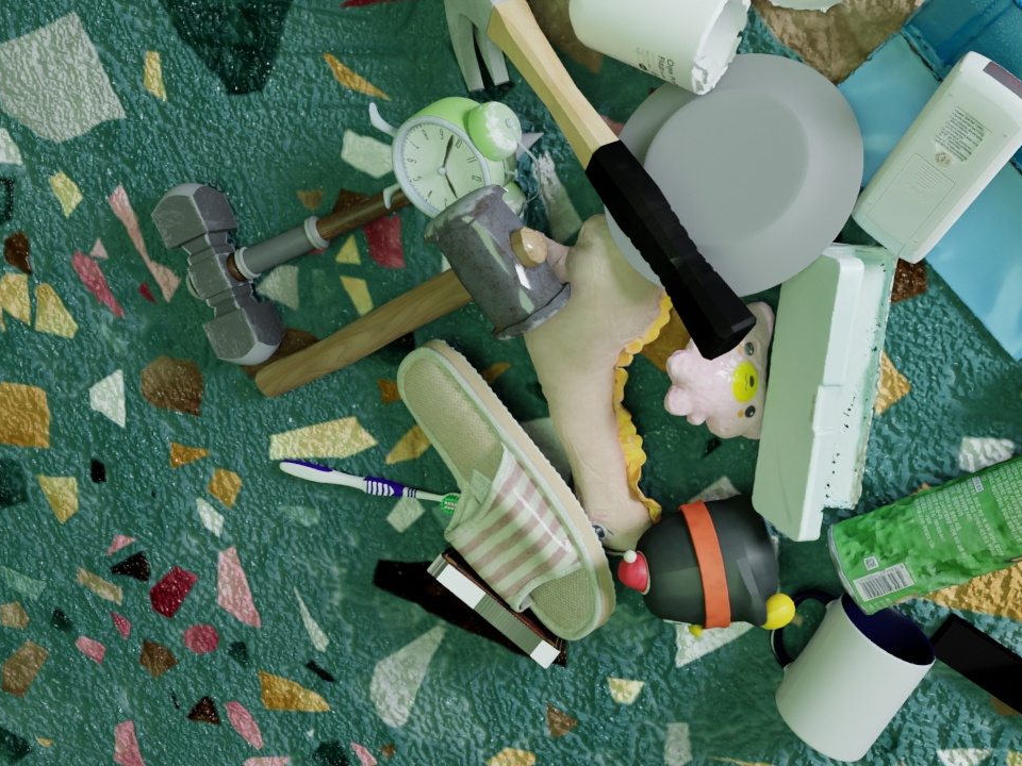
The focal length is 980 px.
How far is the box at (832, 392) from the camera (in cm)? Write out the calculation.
Edges: (843, 244), (798, 541)
Physical size ≈ 21.1 cm
Size in pixels = √((843 − 798)² + (541 − 244)²) = 300 px
Depth = focal length × physical size / size in pixels = 980 × 21.1 / 300 = 68.9 cm
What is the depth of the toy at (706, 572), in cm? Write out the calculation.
Edges: (618, 565), (778, 565)
Physical size ≈ 11.9 cm
Size in pixels = 778 − 618 = 160 px
Depth = focal length × physical size / size in pixels = 980 × 11.9 / 160 = 72.9 cm
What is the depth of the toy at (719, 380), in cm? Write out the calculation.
Edges: (752, 302), (752, 440)
Physical size ≈ 9.9 cm
Size in pixels = 440 − 302 = 138 px
Depth = focal length × physical size / size in pixels = 980 × 9.9 / 138 = 70.3 cm
